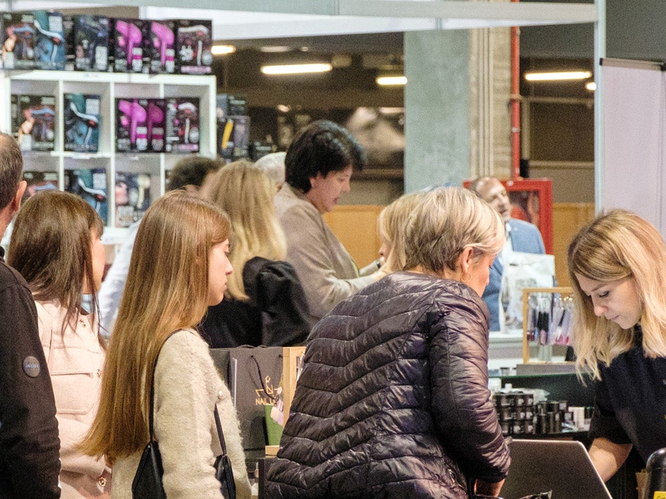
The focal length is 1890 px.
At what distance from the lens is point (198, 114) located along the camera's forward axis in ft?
27.5

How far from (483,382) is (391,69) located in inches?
565

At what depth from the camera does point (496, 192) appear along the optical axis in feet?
27.9

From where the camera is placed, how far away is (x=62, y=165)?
8027mm

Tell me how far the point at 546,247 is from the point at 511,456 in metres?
6.80

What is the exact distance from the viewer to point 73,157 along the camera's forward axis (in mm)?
8087

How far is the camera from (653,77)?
9.62 m

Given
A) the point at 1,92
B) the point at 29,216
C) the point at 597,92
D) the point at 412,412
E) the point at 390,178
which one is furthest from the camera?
the point at 390,178

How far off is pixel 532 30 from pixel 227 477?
42.4ft

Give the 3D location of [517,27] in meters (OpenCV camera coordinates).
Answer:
(1.25, -1.52, 13.14)

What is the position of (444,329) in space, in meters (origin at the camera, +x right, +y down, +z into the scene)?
(0.21, 0.15, 3.55)

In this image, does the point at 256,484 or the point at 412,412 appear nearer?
the point at 412,412

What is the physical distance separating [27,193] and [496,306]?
2.62m

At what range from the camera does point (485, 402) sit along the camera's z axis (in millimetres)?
3541

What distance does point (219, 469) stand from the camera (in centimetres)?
387

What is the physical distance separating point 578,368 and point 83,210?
4.08 feet

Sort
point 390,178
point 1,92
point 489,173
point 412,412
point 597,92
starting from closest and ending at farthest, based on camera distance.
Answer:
point 412,412, point 1,92, point 597,92, point 489,173, point 390,178

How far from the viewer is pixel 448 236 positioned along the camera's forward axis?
12.2 feet

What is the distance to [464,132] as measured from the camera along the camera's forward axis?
12.5m

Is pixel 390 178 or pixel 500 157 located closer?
pixel 500 157

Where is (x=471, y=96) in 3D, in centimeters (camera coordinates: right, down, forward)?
(91, -101, 1260)

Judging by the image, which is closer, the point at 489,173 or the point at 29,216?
the point at 29,216

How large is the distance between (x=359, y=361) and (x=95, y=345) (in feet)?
2.83
